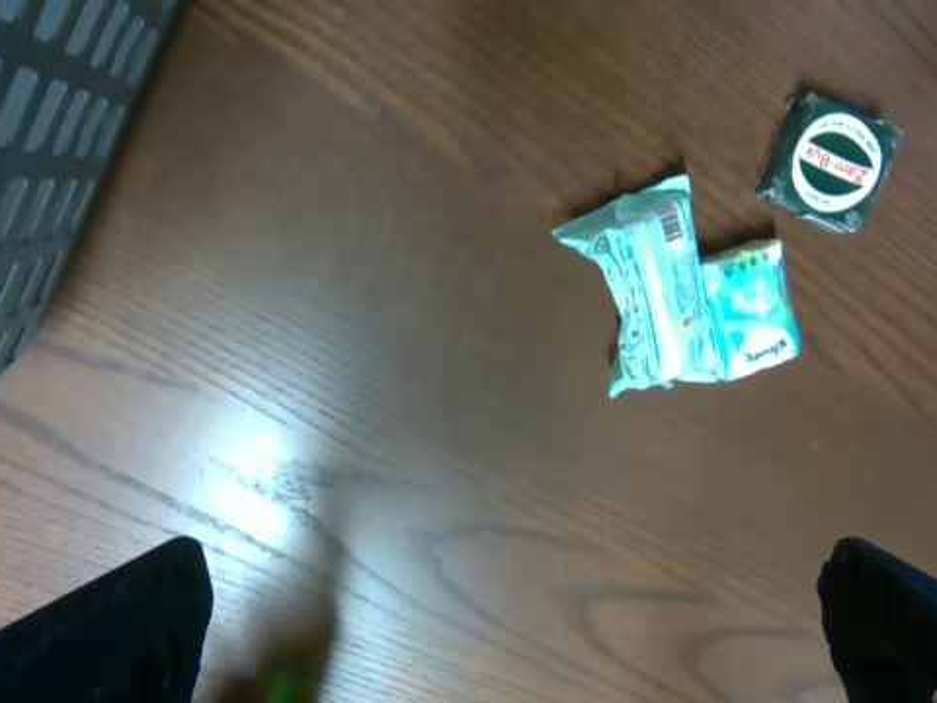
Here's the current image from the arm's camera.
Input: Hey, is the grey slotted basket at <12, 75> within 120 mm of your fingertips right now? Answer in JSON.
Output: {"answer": false}
